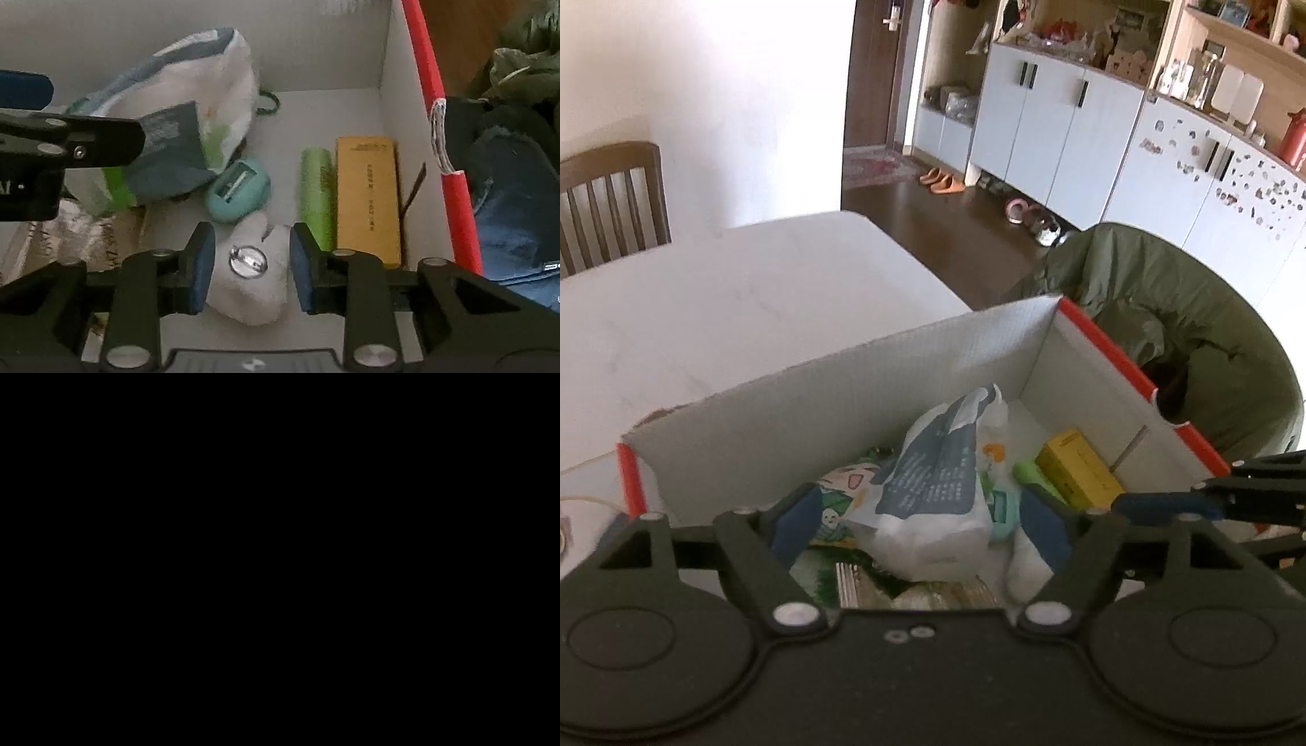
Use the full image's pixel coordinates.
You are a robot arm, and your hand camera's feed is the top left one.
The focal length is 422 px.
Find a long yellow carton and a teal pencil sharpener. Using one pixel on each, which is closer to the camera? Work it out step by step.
Long yellow carton: pixel (369, 196), depth ≈ 19.6 cm
Teal pencil sharpener: pixel (239, 190), depth ≈ 22.1 cm
Depths: 19.6 < 22.1
Answer: long yellow carton
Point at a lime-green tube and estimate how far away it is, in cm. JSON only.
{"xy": [318, 196], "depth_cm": 21.8}
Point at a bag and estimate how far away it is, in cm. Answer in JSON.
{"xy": [189, 106], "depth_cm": 18.6}
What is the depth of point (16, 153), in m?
0.090
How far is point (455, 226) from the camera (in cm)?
11.5
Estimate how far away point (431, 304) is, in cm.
7.2
